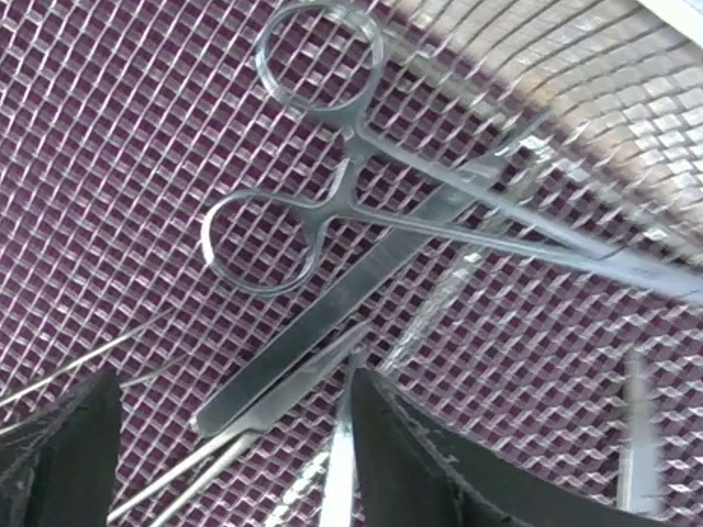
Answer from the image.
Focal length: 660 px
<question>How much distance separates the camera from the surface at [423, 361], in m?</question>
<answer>Somewhere near 0.185 meters.</answer>
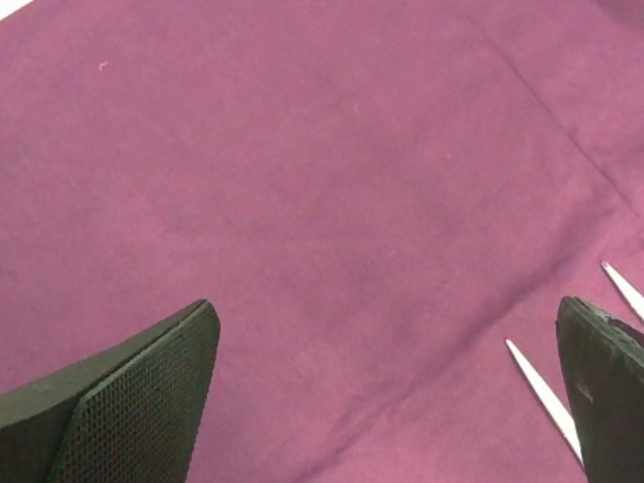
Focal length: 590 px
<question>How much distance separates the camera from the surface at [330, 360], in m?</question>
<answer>Somewhere near 0.296 meters.</answer>
